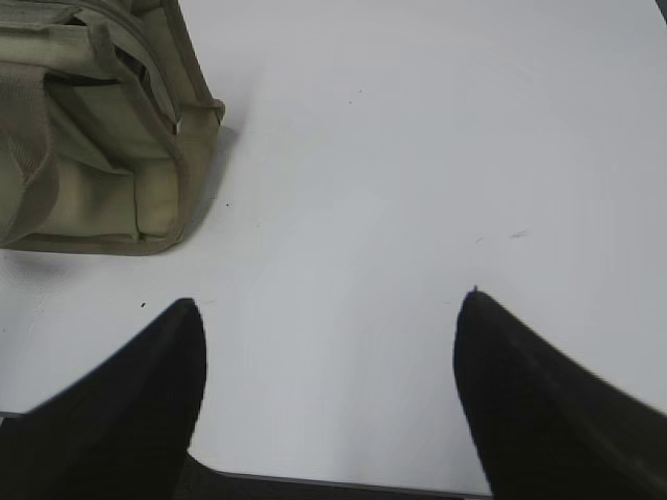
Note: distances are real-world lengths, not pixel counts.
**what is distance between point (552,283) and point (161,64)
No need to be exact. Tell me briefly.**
Roughly 0.31 m.

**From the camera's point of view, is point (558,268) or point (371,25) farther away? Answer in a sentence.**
Point (371,25) is deeper.

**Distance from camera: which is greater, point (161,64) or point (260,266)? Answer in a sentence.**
Point (260,266) is further.

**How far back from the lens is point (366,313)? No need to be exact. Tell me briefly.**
0.36 m or so.

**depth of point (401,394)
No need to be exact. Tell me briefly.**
Approximately 0.33 m.

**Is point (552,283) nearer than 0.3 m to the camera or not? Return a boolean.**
False

